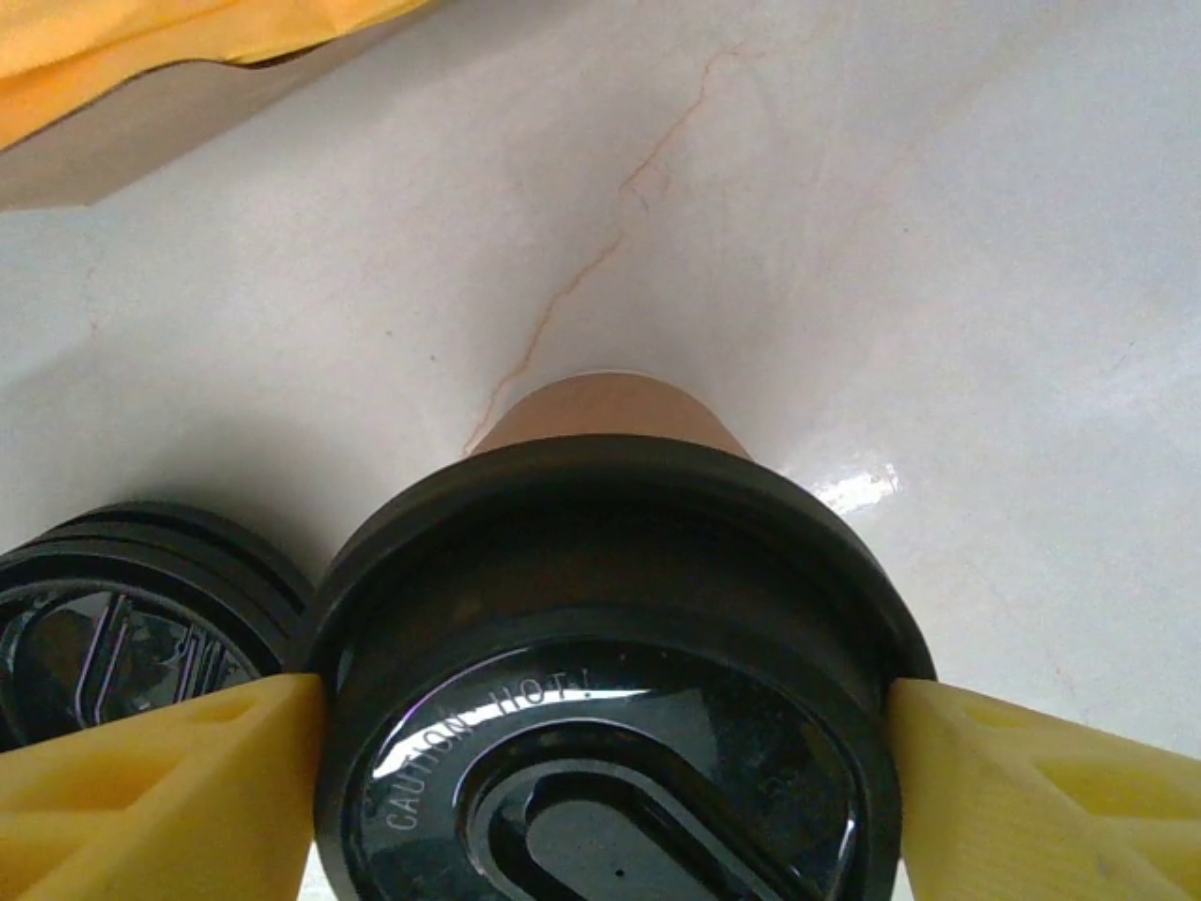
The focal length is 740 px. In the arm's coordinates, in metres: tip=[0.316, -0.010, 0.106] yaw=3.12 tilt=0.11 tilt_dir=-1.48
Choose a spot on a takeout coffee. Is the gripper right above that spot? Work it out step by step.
Takeout coffee: at (601, 620)
Going straight down, the gripper lands at: (607, 714)
Offset right in the picture ≈ 0.000 m
Offset up in the picture ≈ 0.023 m
Picture right, in the arm's axes = (cos(yaw), sin(yaw)) = (cos(3.12), sin(3.12)) = (-1.000, 0.022)
Picture up, in the arm's axes = (-sin(yaw), cos(yaw)) = (-0.022, -1.000)
Move = offset right · picture right + offset up · picture up = 0.000 · (-1.000, 0.022) + 0.023 · (-0.022, -1.000) = (-0.001, -0.023) m
New position = tip + move = (0.316, -0.010) + (-0.001, -0.023) = (0.315, -0.033) m
Distance to move = √((-0.001)² + (-0.023)²) = 0.023 m
Lined up (within 0.02 m)? 0.023 ≥ 0.02, so no
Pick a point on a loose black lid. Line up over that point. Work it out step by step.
Loose black lid: at (113, 629)
Going straight down, the gripper lands at: (607, 714)
Offset right in the picture ≈ -0.112 m
Offset up in the picture ≈ -0.032 m (measured parallel to the ground, though from here the point appears above the landing spot)
Picture right, in the arm's axes = (cos(yaw), sin(yaw)) = (cos(3.12), sin(3.12)) = (-1.000, 0.022)
Picture up, in the arm's axes = (-sin(yaw), cos(yaw)) = (-0.022, -1.000)
Move = offset right · picture right + offset up · picture up = -0.112 · (-1.000, 0.022) + (-0.032) · (-0.022, -1.000) = (0.113, 0.030) m
New position = tip + move = (0.316, -0.010) + (0.113, 0.030) = (0.429, 0.020) m
Distance to move = √(0.113² + 0.030²) = 0.117 m
Lined up already (within 0.02 m)? 0.117 ≥ 0.02, so no
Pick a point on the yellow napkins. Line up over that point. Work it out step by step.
Yellow napkins: at (151, 45)
Going straight down, the gripper lands at: (607, 714)
Offset right in the picture ≈ -0.068 m
Offset up in the picture ≈ 0.083 m
Picture right, in the arm's axes = (cos(yaw), sin(yaw)) = (cos(3.12), sin(3.12)) = (-1.000, 0.022)
Picture up, in the arm's axes = (-sin(yaw), cos(yaw)) = (-0.022, -1.000)
Move = offset right · picture right + offset up · picture up = -0.068 · (-1.000, 0.022) + 0.083 · (-0.022, -1.000) = (0.066, -0.084) m
New position = tip + move = (0.316, -0.010) + (0.066, -0.084) = (0.382, -0.094) m
Distance to move = √(0.066² + (-0.084)²) = 0.107 m
Lined up already (within 0.02 m)? 0.107 ≥ 0.02, so no
